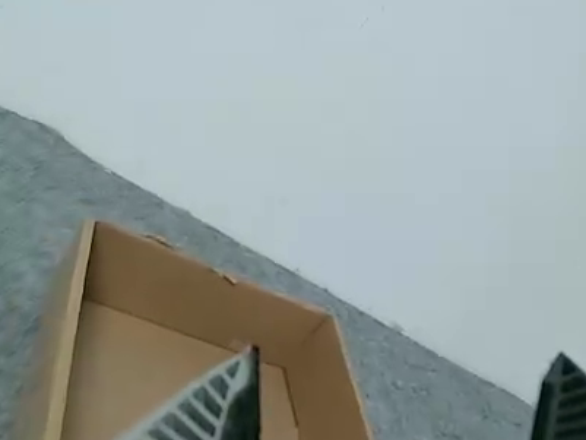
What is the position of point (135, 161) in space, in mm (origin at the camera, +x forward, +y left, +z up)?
(513, 118, 43)

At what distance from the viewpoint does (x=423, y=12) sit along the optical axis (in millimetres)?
466

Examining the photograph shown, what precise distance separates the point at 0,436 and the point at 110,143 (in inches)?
10.74

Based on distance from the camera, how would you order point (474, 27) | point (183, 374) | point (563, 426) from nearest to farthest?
point (563, 426), point (183, 374), point (474, 27)

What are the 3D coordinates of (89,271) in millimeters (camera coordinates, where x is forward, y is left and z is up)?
(360, 108, -28)

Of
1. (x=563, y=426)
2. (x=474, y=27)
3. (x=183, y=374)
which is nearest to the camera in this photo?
(x=563, y=426)

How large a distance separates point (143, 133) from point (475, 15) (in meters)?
0.253

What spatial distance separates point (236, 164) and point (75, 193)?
120mm

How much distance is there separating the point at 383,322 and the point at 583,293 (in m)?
0.173

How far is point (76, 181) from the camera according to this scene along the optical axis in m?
0.465

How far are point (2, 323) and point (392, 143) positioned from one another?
0.987ft

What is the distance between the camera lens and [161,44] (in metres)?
0.484

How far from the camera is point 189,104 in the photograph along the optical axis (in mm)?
497

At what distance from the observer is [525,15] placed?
0.466m

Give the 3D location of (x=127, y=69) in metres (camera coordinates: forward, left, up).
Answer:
(0.491, 0.117, 0.106)

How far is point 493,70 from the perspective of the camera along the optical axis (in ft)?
1.574

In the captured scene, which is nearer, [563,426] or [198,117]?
[563,426]

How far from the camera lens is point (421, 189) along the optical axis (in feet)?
1.706

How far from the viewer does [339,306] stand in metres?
0.539

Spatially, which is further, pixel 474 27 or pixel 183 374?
pixel 474 27

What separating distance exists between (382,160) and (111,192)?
0.201 meters

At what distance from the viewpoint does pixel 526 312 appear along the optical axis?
1.827 ft
